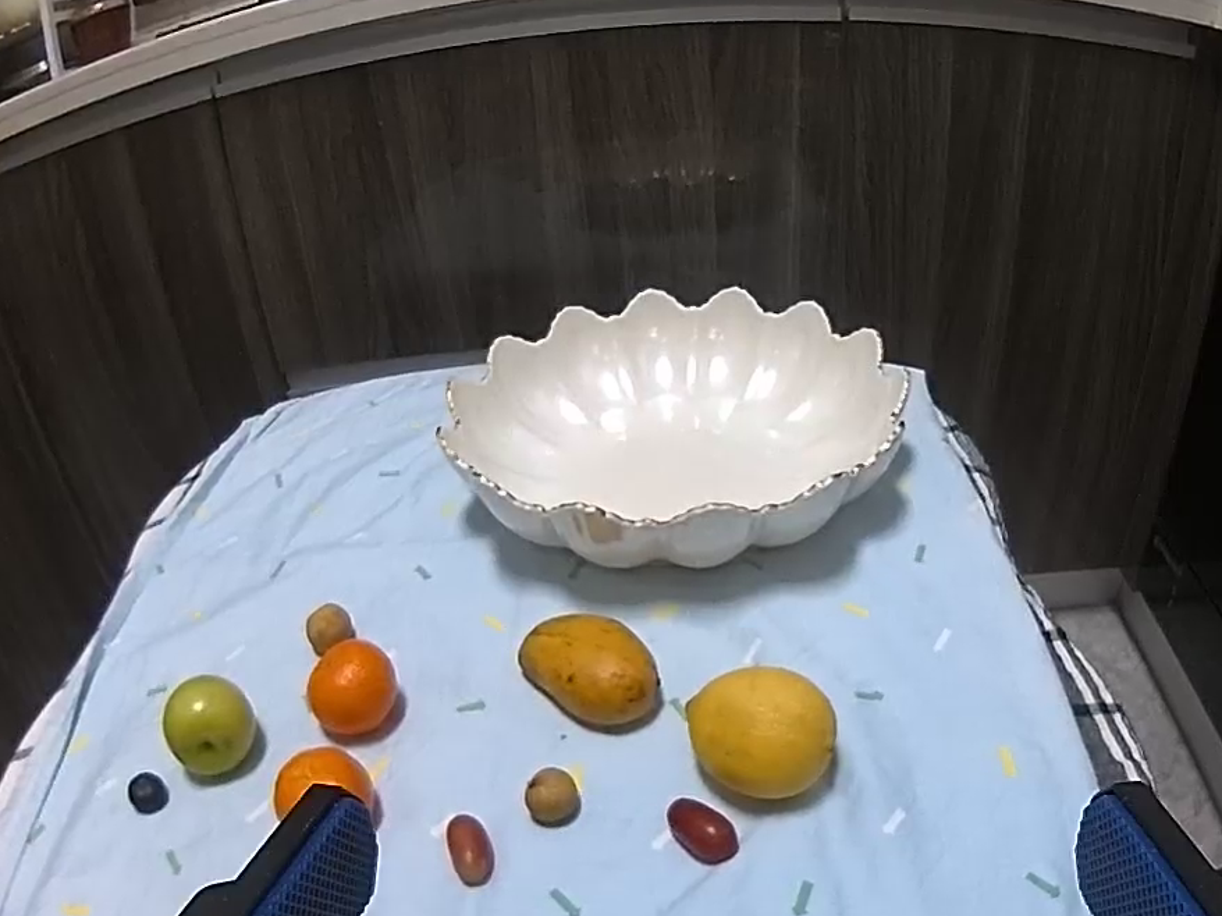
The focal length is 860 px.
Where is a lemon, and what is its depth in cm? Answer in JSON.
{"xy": [763, 727], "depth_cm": 32.9}
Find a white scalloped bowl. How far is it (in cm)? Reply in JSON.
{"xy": [654, 432], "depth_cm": 59.2}
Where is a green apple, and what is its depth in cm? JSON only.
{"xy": [206, 714], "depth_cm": 34.4}
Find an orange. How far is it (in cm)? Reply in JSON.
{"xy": [352, 684], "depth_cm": 37.1}
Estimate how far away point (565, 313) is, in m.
0.60
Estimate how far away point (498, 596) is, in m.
0.47
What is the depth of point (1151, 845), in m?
0.09
